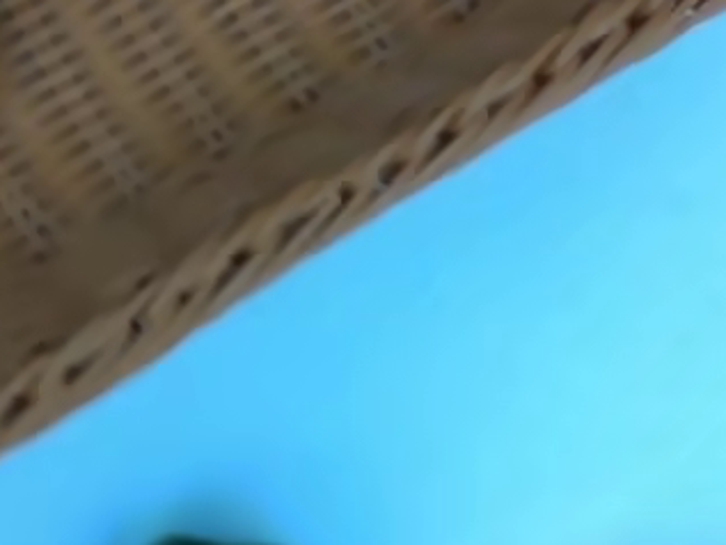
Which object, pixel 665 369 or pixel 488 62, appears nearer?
pixel 488 62

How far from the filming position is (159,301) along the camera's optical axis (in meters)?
0.27

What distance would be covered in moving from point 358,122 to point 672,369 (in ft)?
0.37

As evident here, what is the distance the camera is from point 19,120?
0.32 metres

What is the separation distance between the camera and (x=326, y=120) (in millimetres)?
315

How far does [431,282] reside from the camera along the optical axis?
33.8cm

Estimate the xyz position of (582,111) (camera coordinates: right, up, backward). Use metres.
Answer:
(0.055, 0.041, -0.351)

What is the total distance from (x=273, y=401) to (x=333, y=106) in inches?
2.78

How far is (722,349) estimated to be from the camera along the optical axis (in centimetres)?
35.4

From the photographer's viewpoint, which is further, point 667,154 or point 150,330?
point 667,154

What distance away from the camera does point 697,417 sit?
35.1 cm

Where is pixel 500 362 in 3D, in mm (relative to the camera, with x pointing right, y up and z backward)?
(34, -22, -340)

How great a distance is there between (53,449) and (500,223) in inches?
4.73

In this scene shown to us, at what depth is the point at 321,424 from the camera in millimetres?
329

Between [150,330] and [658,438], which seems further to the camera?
[658,438]

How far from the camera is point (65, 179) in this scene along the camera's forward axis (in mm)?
317

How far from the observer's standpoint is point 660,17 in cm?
27.7

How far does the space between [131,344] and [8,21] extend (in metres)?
0.09

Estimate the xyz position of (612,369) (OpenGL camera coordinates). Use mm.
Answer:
(62, -24, -347)

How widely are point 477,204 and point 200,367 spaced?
3.11 inches

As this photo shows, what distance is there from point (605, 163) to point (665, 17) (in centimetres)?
7.7
